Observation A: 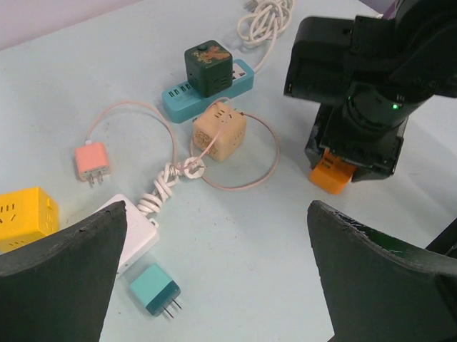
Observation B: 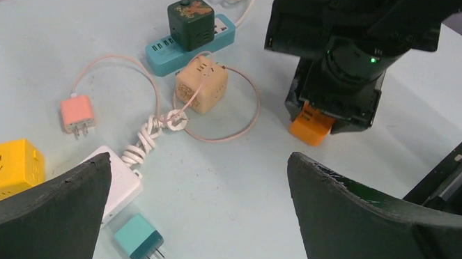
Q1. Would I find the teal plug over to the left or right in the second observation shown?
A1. left

